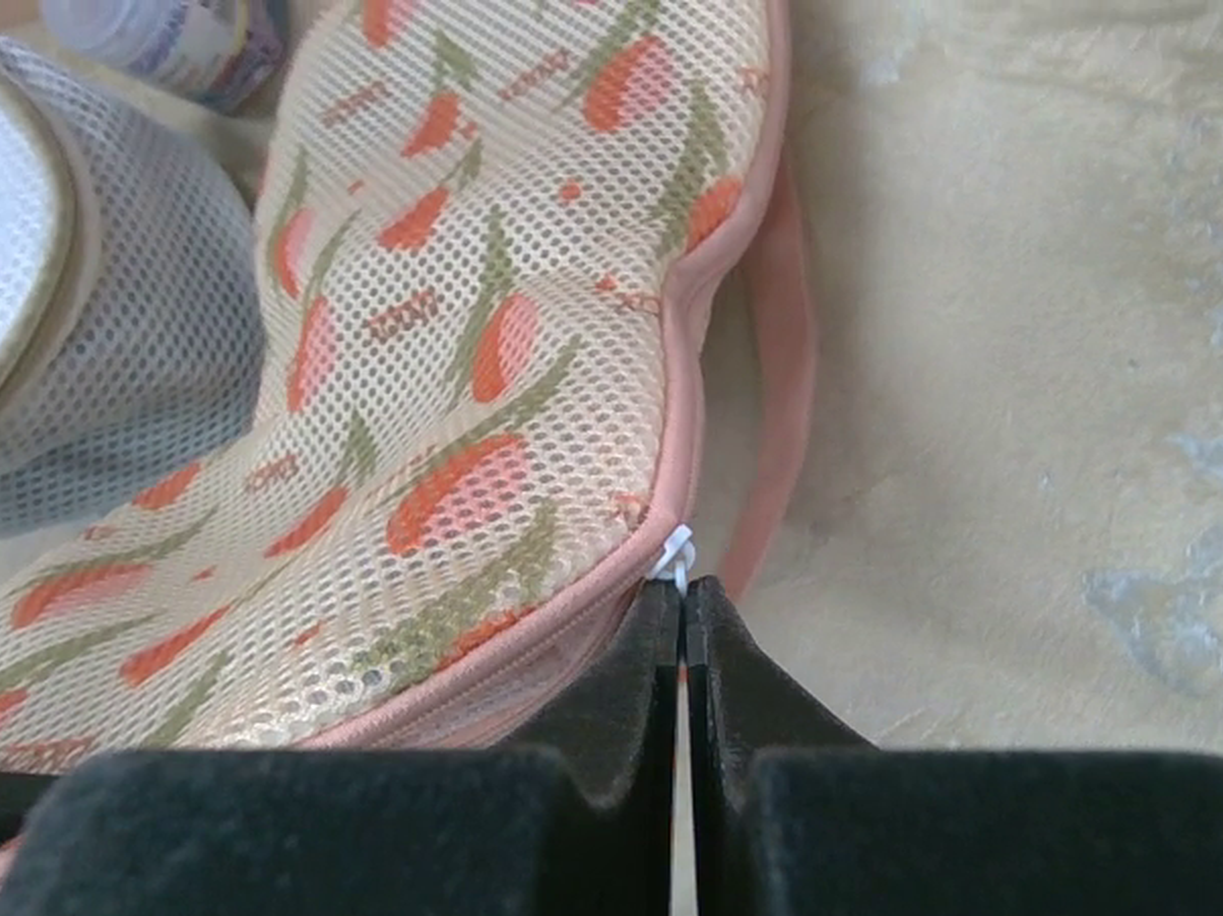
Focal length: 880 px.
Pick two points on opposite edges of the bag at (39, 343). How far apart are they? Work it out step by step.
True span ≈ 15.0 cm
Edge pixels: (39, 57), (39, 525)
Span in the image = 525 - 57 = 468 px
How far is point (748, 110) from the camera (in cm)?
19.0
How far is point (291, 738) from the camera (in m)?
0.134
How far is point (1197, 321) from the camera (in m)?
0.193
